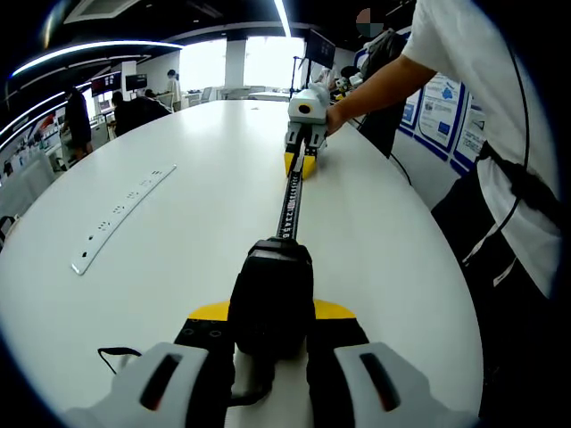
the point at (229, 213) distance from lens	25.8 cm
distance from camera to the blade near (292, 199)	29.0 cm
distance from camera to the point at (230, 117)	81.4 cm
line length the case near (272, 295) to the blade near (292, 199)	21.1 cm
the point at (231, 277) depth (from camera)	18.2 cm
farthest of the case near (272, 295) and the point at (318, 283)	the point at (318, 283)
